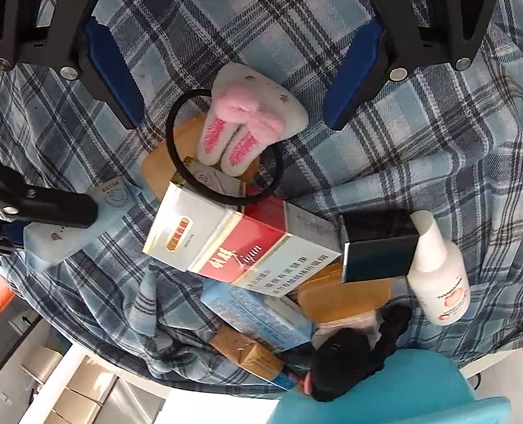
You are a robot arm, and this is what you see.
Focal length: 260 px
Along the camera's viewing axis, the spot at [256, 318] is 16.2 cm out.
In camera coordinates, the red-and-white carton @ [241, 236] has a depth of 11.2 cm.
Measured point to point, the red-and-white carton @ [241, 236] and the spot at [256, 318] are 7.9 cm apart.
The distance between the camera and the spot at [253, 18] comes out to 9.8 cm.
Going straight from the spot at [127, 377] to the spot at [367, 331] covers 49.4 cm.
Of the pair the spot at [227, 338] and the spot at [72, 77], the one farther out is the spot at [227, 338].
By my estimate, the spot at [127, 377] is 39.8 cm from the camera.
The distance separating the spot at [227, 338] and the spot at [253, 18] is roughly 20.8 cm.
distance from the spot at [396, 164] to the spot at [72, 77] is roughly 15.4 cm
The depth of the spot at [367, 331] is 16.1 cm.
